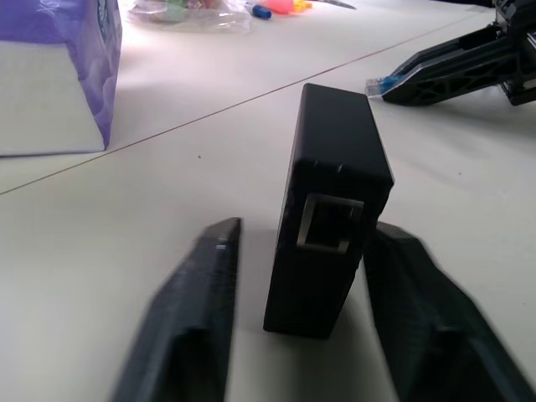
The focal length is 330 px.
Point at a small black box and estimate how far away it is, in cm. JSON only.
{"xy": [339, 182], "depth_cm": 7.2}
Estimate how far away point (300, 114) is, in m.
0.095
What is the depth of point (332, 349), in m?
0.095
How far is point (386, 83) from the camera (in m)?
0.246
